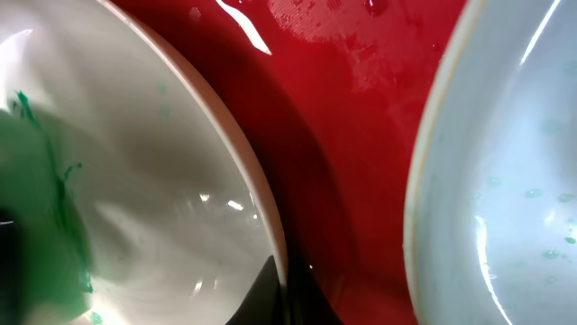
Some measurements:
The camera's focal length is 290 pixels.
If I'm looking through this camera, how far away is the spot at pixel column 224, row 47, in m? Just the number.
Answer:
0.082
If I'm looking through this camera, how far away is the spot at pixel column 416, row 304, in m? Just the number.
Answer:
0.085
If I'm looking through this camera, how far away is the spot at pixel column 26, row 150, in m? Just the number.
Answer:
0.121
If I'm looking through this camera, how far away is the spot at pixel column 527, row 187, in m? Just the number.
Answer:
0.061
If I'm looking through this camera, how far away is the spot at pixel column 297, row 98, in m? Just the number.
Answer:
0.080
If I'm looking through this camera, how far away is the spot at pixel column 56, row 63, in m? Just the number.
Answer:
0.105
